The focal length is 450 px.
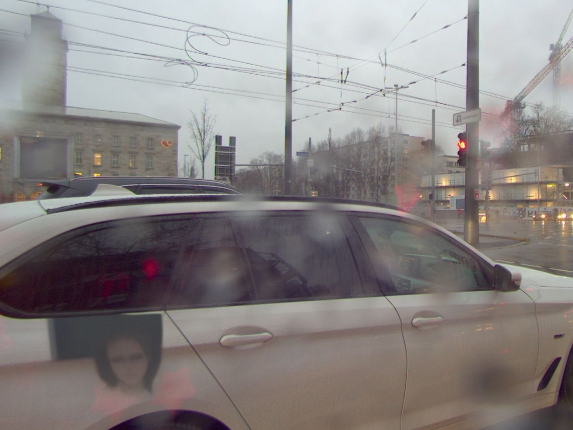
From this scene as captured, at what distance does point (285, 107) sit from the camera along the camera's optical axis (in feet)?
83.2

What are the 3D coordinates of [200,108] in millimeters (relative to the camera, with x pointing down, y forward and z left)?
(-5024, 22473, 4202)

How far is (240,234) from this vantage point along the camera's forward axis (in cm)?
221

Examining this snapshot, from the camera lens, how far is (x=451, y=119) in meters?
14.5

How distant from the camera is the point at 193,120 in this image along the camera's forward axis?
22292mm

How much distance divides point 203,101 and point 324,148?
644 centimetres

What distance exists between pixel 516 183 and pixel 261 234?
3254 inches

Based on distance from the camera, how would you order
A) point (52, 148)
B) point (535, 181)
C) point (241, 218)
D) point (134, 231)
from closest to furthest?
point (134, 231), point (241, 218), point (52, 148), point (535, 181)

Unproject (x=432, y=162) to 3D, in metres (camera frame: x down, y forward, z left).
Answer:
(-1.76, 15.01, -5.06)

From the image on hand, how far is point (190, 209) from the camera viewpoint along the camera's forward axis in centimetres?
208

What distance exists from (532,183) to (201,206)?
266ft

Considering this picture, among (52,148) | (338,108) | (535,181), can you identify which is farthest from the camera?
(535,181)

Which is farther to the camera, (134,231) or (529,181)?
(529,181)

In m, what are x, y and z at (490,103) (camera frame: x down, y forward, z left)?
(-3.40, 13.49, -6.47)

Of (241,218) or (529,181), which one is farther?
(529,181)

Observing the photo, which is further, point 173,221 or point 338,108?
point 338,108

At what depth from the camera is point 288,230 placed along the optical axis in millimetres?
2265

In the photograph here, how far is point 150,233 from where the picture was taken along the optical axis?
2037 millimetres

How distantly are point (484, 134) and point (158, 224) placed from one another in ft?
45.4

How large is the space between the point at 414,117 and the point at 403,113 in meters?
0.40

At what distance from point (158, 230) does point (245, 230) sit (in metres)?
0.40

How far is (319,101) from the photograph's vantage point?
22.8 meters

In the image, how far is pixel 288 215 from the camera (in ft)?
7.46
